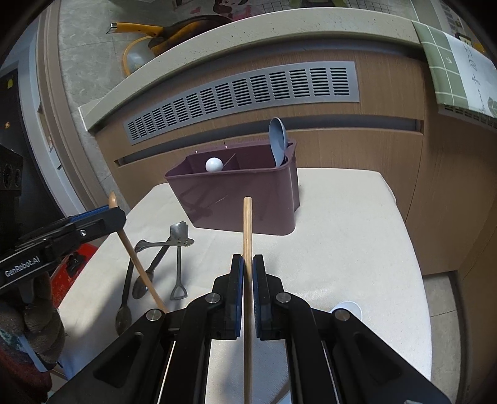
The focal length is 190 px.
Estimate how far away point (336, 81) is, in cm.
25.6
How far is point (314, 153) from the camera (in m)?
0.358
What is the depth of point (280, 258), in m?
0.230
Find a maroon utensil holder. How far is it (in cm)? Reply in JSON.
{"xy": [211, 198], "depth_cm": 25.7}
